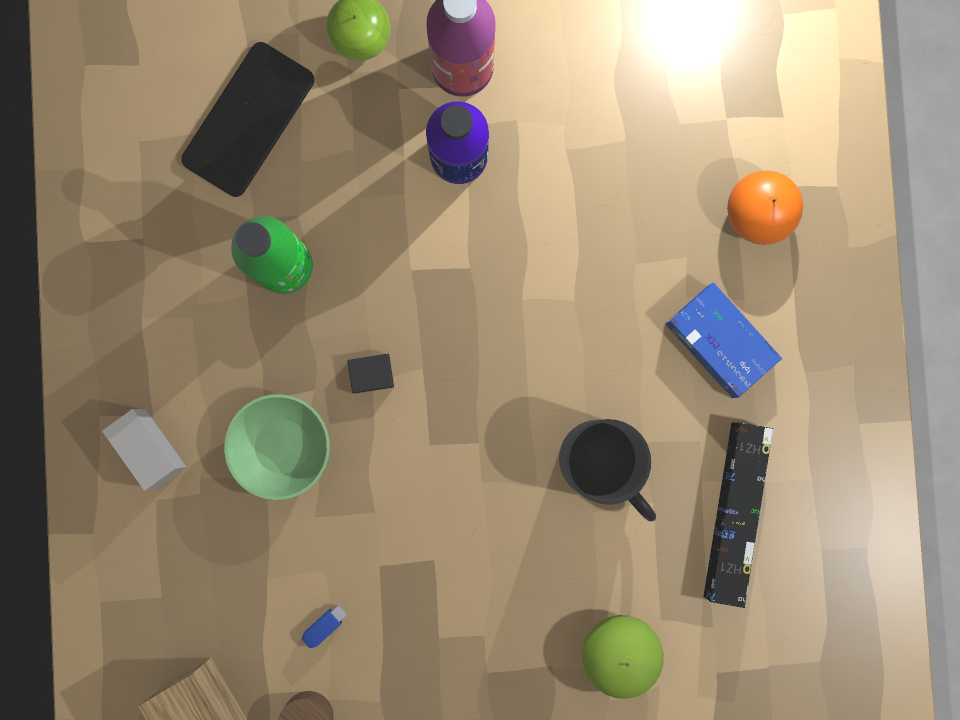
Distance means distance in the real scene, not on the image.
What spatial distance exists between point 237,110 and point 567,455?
50.6cm

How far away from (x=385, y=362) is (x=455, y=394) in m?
0.082

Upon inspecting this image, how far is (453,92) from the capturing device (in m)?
1.239

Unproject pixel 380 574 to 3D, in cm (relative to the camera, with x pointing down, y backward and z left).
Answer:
(22.4, -122.2, 10.4)

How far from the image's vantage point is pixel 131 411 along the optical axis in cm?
118.4

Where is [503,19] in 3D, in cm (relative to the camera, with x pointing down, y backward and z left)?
(-36.5, -125.5, -2.5)

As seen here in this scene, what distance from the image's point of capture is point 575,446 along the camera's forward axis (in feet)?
4.021

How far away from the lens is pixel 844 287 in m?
1.240

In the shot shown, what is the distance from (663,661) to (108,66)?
2.792 feet

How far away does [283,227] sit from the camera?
43.77 inches

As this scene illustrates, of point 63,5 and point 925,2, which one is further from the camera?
point 925,2

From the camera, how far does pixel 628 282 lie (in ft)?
4.067

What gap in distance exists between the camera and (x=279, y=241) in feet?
3.592

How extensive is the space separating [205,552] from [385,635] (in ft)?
0.679

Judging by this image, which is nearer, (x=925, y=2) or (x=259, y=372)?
(x=259, y=372)

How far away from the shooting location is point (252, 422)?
1.218 meters
